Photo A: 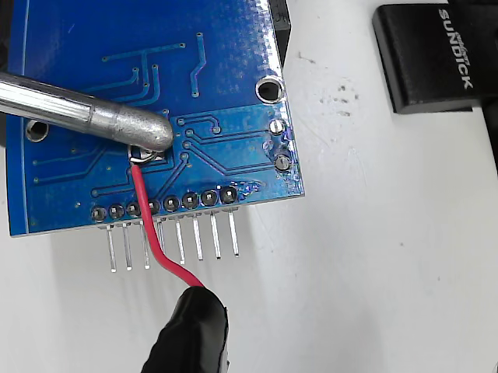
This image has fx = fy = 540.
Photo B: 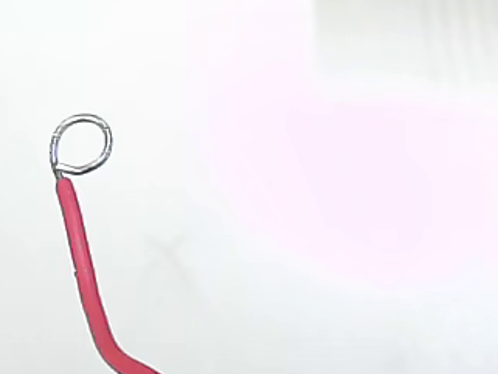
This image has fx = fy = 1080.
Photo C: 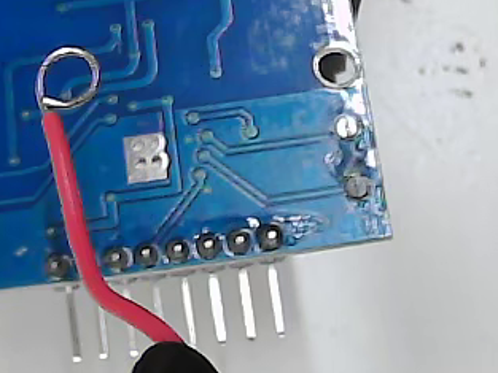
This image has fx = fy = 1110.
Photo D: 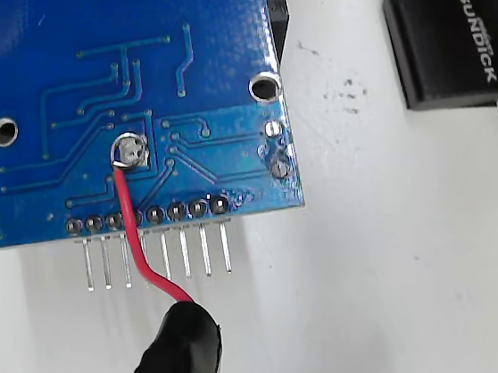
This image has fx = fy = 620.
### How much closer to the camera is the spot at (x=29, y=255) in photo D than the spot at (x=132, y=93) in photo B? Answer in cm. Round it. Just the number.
6

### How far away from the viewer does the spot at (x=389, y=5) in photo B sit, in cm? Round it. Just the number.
30

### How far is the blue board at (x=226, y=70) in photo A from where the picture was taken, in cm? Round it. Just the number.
15

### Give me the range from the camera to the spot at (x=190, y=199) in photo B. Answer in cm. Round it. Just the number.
27

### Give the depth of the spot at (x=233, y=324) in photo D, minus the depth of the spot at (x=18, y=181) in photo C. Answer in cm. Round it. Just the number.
3

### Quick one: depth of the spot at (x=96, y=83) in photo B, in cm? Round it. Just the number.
29

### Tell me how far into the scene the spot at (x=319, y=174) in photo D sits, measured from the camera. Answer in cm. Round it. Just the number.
23

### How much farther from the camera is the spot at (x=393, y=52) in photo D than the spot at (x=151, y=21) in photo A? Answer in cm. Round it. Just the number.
8

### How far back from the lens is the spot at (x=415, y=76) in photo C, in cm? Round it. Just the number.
27

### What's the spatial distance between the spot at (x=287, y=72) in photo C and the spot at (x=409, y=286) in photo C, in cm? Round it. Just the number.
9

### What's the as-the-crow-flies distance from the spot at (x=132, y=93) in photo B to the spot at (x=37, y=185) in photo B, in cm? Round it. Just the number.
4

